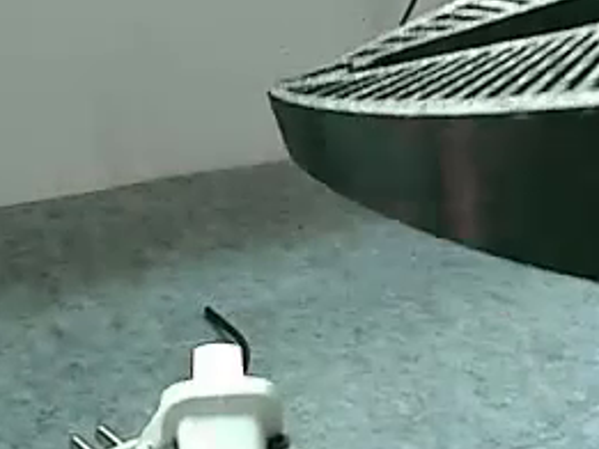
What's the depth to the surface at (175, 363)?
Around 0.437 m
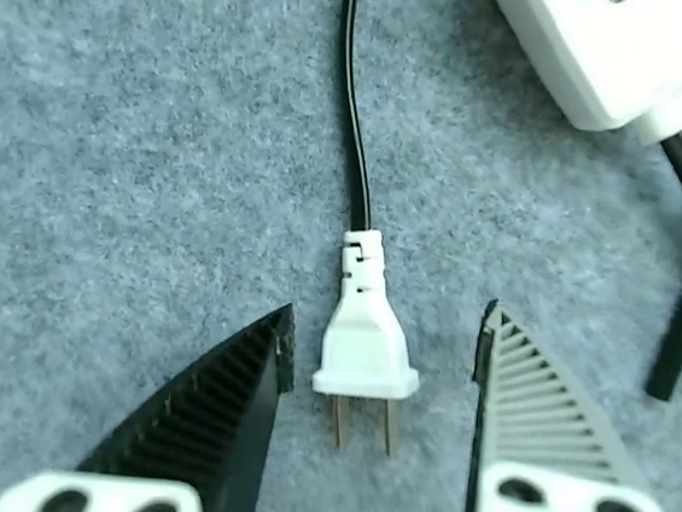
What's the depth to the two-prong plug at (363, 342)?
Around 0.125 m
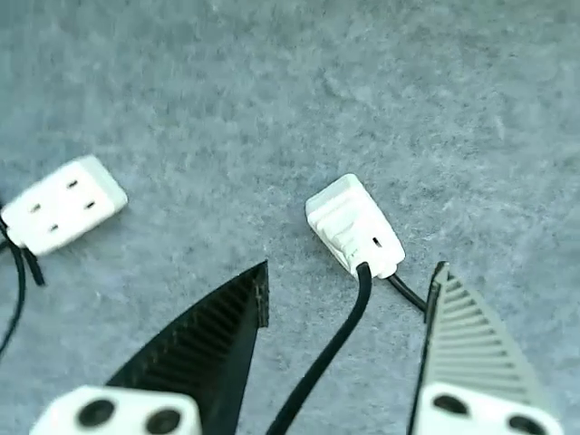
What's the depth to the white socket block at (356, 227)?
Around 0.190 m
